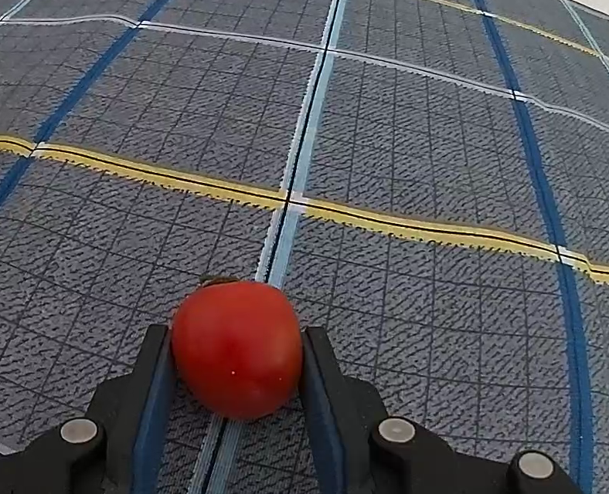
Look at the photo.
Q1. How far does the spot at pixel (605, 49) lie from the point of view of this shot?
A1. The spot at pixel (605, 49) sits about 30.1cm away.

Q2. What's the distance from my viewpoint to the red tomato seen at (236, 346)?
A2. That's 10.2cm.

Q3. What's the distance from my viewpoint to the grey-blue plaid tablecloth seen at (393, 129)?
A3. The depth is 19.4cm.

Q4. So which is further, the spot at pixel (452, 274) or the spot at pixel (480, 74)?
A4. The spot at pixel (480, 74), I'd say.

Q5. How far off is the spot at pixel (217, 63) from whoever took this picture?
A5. 21.0cm, roughly.

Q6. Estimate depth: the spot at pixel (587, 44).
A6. 29.7cm or so.

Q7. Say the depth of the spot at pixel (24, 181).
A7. The depth is 15.4cm.

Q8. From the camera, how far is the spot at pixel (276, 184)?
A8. Maybe 16.7cm.

